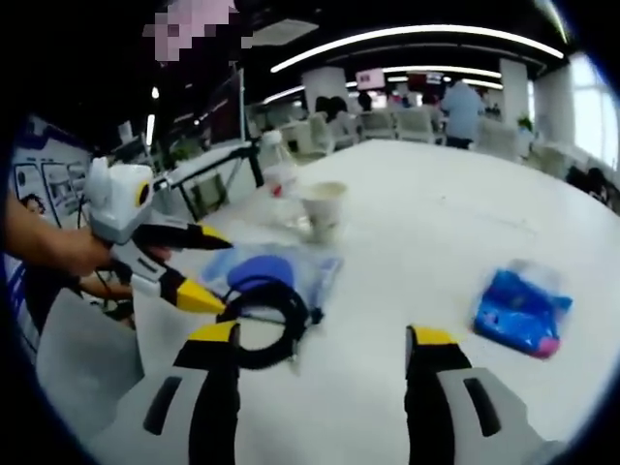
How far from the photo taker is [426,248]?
27.1 cm

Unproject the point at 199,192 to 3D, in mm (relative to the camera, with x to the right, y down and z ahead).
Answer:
(-1125, -410, 1666)

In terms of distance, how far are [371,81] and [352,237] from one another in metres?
3.498

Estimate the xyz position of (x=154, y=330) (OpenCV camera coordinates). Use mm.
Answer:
(-254, 147, 215)

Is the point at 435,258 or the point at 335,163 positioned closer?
the point at 435,258

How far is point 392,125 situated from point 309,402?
2779 millimetres

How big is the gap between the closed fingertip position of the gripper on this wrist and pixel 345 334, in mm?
81

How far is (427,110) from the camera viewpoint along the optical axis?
1755 millimetres

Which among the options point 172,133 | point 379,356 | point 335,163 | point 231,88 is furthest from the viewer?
point 172,133

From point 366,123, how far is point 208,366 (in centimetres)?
295.5

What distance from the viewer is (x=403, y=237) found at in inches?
11.89

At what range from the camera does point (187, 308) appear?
0.139 metres

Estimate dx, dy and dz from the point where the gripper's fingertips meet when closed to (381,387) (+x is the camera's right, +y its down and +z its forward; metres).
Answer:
(0.044, 0.078, 0.011)

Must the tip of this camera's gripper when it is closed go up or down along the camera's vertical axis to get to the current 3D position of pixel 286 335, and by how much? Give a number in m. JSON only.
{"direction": "down", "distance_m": 0.045}

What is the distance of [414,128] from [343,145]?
35.96 inches

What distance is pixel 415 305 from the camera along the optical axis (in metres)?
0.202

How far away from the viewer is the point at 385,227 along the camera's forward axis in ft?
1.097

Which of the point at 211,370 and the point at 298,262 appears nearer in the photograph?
the point at 211,370

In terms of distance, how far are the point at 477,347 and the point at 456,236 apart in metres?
0.188

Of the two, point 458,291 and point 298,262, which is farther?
point 298,262

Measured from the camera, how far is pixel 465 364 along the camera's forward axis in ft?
0.192

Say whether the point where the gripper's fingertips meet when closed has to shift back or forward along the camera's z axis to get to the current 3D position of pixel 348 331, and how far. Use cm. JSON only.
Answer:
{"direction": "forward", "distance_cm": 6.7}

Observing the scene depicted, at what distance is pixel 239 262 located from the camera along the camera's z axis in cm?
31.0

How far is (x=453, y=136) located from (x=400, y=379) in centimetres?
262.7

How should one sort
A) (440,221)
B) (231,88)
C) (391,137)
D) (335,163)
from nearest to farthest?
(440,221), (231,88), (335,163), (391,137)

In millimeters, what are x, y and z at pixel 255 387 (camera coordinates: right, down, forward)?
(-62, 148, 153)

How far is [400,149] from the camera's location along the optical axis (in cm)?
76.1
